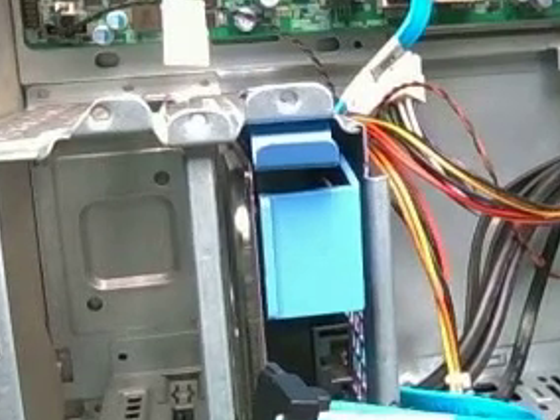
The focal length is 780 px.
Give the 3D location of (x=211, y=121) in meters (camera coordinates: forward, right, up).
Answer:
(0.155, -0.013, 0.018)

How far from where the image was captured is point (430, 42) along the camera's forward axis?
0.312 m

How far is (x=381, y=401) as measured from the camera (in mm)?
181

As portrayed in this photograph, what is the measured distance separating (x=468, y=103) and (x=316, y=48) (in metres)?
0.069

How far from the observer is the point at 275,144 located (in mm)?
154

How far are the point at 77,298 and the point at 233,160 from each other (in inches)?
6.94

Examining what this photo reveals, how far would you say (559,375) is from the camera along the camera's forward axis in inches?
13.42

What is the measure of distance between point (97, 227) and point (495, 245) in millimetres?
155

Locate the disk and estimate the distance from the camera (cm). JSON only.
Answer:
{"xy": [310, 243], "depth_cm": 16.2}

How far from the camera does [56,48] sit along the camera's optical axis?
0.290 m

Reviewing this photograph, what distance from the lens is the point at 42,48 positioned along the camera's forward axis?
11.36 inches

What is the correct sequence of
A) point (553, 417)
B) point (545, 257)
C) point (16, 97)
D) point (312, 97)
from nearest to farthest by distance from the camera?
1. point (312, 97)
2. point (16, 97)
3. point (553, 417)
4. point (545, 257)

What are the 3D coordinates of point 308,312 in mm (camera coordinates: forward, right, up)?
(164, 6, -21)

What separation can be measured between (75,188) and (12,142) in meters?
0.155

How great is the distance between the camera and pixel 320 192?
0.525ft

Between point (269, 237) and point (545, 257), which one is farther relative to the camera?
point (545, 257)

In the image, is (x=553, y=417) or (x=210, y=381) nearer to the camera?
(x=210, y=381)

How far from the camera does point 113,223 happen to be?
31.7cm
